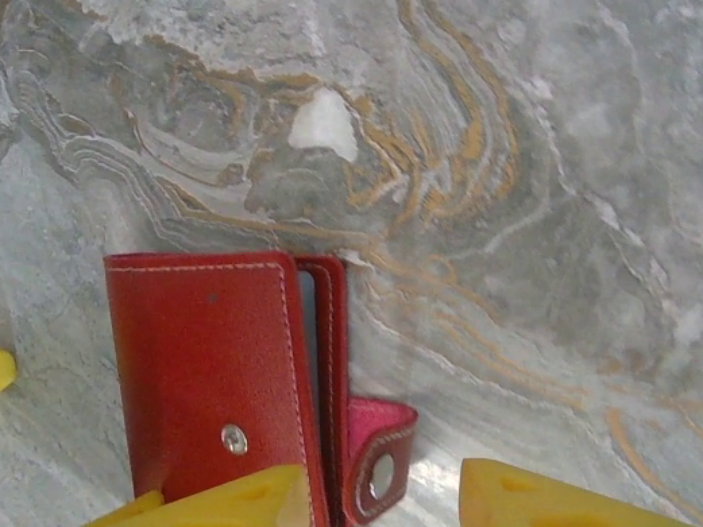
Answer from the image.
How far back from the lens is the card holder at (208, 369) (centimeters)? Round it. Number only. 15
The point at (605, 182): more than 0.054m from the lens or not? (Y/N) Y
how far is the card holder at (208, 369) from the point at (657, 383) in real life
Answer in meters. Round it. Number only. 0.12
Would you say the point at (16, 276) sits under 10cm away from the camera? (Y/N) N
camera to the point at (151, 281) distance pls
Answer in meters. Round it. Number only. 0.15
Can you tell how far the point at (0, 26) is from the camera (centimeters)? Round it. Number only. 19
